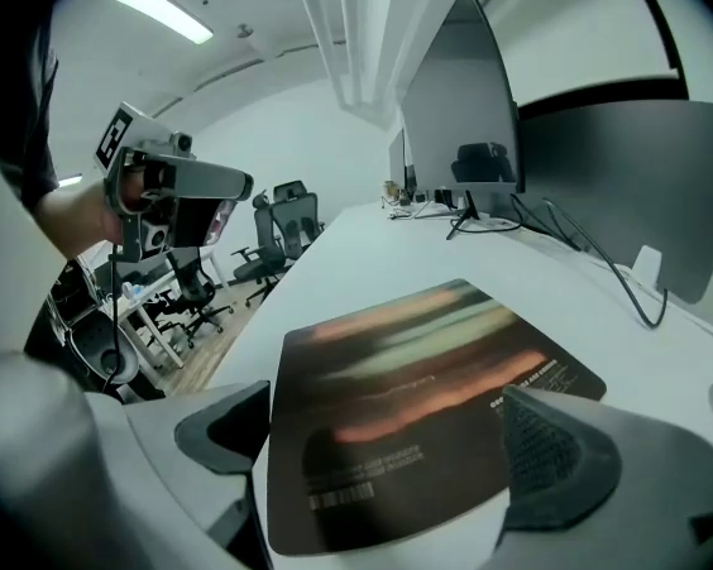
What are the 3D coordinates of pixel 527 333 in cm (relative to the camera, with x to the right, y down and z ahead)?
(15.3, 4.2, 12.8)

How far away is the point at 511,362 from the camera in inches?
4.44

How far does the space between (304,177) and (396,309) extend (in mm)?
2686

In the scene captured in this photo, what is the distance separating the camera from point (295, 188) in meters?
1.819

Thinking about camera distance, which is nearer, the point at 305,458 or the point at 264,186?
the point at 305,458

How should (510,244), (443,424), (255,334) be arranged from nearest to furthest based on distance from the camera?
(443,424)
(255,334)
(510,244)

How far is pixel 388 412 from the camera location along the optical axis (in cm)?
11.2

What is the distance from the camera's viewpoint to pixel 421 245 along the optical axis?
395 millimetres

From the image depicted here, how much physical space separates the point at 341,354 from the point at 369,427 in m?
0.076

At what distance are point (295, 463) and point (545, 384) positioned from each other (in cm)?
17.9

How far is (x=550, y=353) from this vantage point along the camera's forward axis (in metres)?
0.103

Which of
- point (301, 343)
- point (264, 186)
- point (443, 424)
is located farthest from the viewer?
point (264, 186)

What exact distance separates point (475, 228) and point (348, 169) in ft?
7.669

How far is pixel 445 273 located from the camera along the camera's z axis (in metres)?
0.263

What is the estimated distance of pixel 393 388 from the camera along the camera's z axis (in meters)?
0.128

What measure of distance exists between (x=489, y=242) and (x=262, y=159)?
2949 mm

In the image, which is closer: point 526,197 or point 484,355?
point 484,355

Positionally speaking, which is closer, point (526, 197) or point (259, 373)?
point (259, 373)

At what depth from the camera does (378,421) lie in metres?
0.108

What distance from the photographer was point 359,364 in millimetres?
157

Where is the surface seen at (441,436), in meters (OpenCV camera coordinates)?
(0.049, 0.091, 0.087)

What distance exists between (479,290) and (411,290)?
0.088 m

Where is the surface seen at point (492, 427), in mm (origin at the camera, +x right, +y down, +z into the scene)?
(80, 86, 80)
